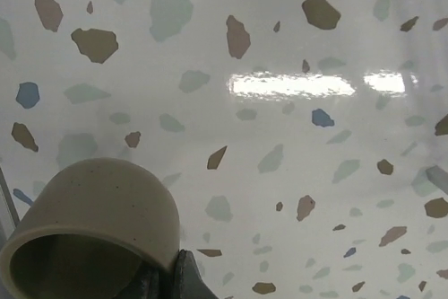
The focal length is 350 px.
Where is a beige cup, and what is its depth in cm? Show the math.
Pixel: (103, 218)
Edges: (7, 241), (178, 241)
Span in the image = 178 − 7 = 171 px
True span ≈ 6.0 cm
Distance = focal length × true span / span in the image = 350 × 6.0 / 171 = 12.3 cm
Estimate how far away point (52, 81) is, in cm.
18.7
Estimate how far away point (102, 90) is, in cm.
19.1
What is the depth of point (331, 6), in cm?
17.1
